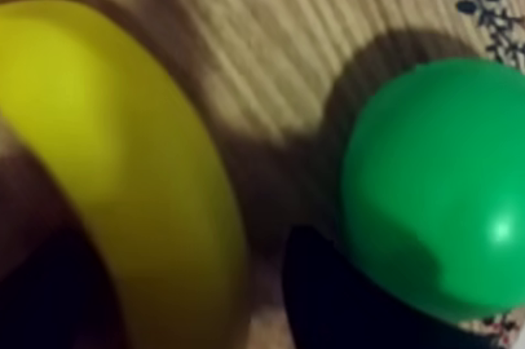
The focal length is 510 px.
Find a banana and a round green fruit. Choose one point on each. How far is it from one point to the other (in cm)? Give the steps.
Banana: pixel (105, 157), depth ≈ 9.6 cm
Round green fruit: pixel (466, 188), depth ≈ 8.8 cm
Gap in the image plane ≈ 7.0 cm
Depth gap = 9.6 - 8.8 = 0.8 cm
Distance = √(gap in the image plane² + depth gap²) = √(7.0² + 0.8²) = 7.0 cm
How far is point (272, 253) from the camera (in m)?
0.143
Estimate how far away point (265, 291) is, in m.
0.145
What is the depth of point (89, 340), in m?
0.139
